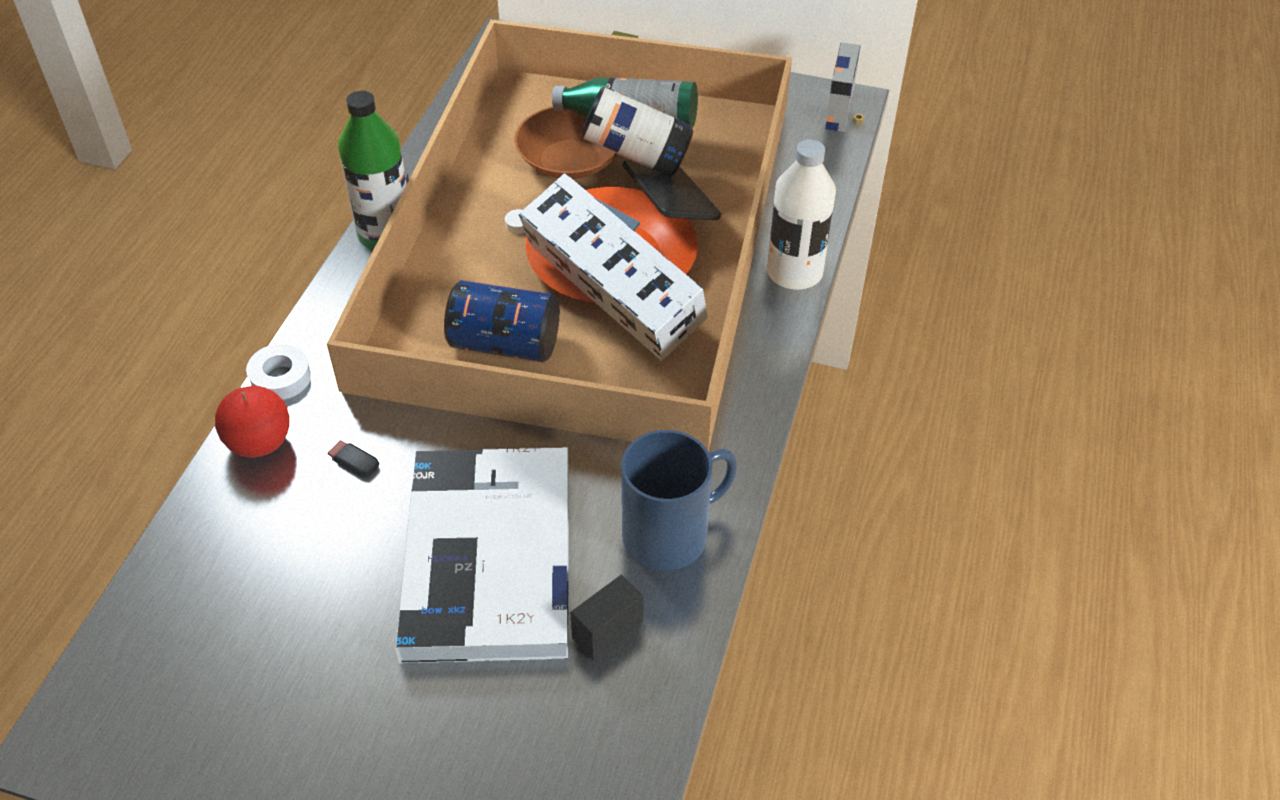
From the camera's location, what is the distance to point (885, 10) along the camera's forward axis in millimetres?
1728

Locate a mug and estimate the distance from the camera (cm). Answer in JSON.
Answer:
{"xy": [669, 476], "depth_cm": 125.7}

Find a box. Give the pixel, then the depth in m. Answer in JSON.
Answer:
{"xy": [614, 266], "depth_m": 1.375}

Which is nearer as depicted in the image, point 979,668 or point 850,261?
point 979,668

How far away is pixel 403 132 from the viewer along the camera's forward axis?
2.677 m

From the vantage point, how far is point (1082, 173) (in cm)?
260.3

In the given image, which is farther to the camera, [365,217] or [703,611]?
[365,217]

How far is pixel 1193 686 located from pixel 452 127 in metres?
1.293

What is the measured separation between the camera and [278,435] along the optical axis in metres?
1.298

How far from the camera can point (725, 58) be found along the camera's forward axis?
1672mm

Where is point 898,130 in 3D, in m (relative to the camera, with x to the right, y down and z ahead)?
(0.536, -0.559, 2.690)

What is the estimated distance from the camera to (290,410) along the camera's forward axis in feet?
4.483

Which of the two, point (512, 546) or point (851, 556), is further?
point (851, 556)

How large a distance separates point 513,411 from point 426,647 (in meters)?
0.288

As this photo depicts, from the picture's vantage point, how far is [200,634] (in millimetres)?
1190

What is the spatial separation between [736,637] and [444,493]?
2.521 feet

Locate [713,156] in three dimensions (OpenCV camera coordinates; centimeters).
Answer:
(9.3, -30.8, 164.1)

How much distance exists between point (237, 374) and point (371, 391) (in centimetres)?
96.0

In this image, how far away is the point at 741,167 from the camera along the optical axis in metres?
1.627
